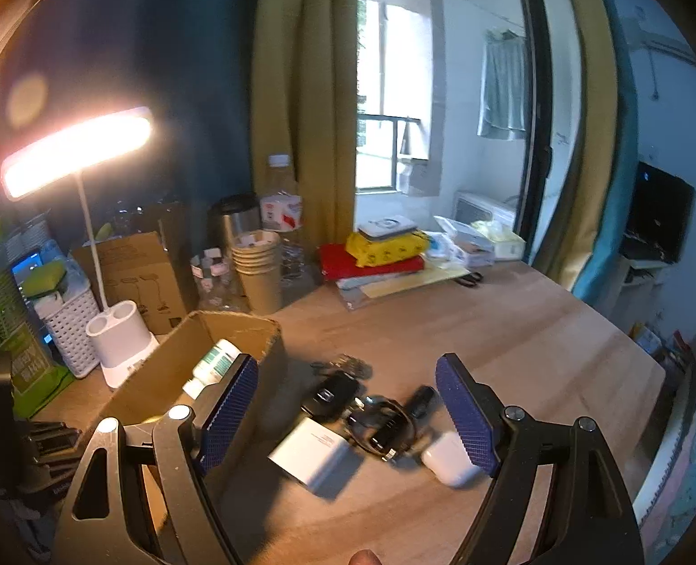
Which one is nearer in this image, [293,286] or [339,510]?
[339,510]

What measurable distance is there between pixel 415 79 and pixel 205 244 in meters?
2.233

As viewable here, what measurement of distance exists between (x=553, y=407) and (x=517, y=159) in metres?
1.695

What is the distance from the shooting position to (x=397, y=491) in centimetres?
19.0

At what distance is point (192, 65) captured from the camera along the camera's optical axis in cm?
27.2

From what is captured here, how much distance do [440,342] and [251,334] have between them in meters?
0.242

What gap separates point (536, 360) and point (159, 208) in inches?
23.15

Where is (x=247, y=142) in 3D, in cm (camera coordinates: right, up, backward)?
(-16.1, 22.4, -38.5)

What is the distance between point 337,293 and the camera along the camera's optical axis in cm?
46.5

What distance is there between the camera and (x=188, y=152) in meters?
0.345

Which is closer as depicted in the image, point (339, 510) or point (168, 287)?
point (339, 510)

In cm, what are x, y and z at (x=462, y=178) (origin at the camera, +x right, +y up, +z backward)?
(101.6, 92.6, -221.0)

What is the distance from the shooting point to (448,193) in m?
2.265

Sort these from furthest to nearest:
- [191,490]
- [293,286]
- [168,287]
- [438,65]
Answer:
[438,65] > [293,286] > [168,287] > [191,490]

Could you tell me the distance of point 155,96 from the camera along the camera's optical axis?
273 mm

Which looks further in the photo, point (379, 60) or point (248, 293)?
point (379, 60)

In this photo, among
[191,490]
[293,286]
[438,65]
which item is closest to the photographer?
[191,490]

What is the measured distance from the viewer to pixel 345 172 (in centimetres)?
46.5

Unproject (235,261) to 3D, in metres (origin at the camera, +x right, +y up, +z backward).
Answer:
(-0.157, 0.029, -0.368)

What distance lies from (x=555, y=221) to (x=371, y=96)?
1.798 metres

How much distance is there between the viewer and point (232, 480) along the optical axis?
0.192 meters

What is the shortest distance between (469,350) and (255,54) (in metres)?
0.529

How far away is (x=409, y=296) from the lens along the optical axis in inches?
17.80
